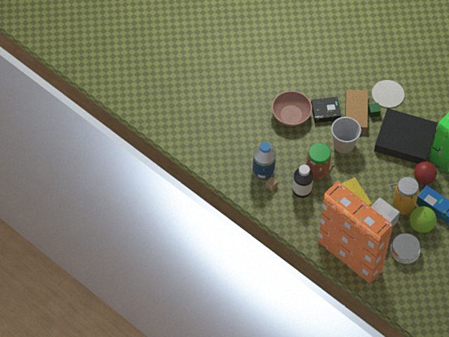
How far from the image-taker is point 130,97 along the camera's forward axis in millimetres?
4624

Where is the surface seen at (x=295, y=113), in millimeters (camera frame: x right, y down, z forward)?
(211, -165, 4599)

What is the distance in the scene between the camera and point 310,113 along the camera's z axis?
4553 mm

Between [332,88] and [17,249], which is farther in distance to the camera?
[17,249]

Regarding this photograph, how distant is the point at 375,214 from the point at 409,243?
283mm

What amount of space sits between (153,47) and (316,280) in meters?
1.069

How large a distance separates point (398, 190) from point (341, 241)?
0.232 meters

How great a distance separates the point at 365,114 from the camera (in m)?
4.571

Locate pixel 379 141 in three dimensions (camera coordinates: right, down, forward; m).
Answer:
(0.457, -0.079, 4.514)

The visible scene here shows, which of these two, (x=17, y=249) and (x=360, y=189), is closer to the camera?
(x=360, y=189)

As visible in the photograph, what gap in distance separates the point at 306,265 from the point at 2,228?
1066 millimetres

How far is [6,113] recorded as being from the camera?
14.993ft

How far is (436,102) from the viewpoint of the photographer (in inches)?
182.33

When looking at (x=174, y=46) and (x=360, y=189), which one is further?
(x=174, y=46)

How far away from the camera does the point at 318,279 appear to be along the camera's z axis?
5257 millimetres

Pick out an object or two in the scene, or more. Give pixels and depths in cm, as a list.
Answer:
- jar (405, 195): 433.9 cm

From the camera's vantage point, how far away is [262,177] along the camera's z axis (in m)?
4.474

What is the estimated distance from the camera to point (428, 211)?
14.318ft
